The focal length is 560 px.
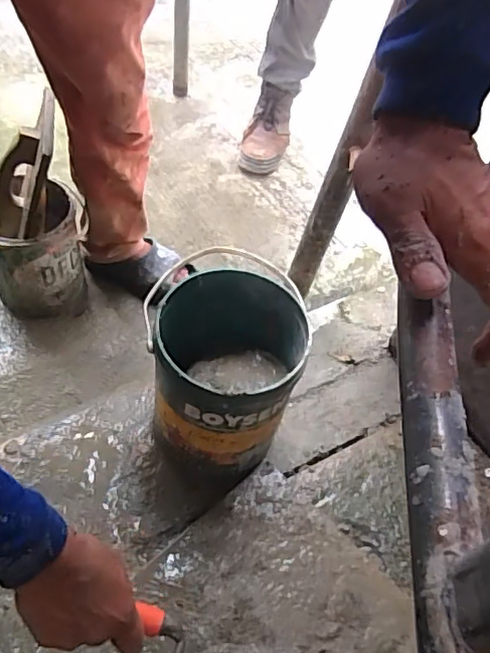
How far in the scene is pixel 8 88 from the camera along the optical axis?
58.17 inches

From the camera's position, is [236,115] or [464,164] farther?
[236,115]

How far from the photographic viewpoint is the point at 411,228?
0.27 metres

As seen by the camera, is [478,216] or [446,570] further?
[478,216]

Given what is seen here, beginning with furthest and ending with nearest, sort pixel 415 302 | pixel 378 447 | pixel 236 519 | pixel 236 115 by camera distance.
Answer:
pixel 236 115
pixel 378 447
pixel 236 519
pixel 415 302

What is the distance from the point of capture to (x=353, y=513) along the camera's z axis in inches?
27.19

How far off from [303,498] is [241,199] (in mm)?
812

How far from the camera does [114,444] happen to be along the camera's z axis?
2.336ft

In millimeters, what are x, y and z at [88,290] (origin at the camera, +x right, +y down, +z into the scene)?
(-308, -67, 1087)

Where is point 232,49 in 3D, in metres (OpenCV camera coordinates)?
(-0.040, -0.815, 1.715)

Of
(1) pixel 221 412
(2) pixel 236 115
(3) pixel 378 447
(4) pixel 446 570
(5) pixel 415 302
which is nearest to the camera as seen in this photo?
(4) pixel 446 570

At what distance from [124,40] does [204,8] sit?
135.0 cm

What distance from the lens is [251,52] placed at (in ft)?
5.67

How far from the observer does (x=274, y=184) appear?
137.0 cm

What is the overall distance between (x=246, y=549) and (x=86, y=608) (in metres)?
0.26

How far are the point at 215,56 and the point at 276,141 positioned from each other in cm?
46.7

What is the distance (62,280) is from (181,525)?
1.738 ft

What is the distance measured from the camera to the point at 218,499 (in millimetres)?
671

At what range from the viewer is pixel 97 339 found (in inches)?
40.71

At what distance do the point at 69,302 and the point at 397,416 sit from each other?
63.3 cm

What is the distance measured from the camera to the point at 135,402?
2.466 feet

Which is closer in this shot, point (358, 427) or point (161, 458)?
point (161, 458)

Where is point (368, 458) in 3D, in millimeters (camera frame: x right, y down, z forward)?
(165, 180, 748)
